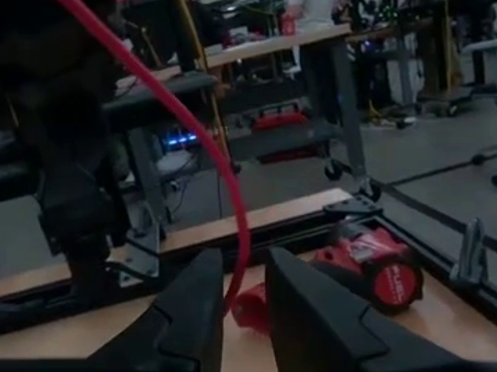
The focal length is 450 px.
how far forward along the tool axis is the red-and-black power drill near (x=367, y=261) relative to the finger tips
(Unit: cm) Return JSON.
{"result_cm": 25.9}
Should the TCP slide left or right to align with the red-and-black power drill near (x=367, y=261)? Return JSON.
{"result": "right"}
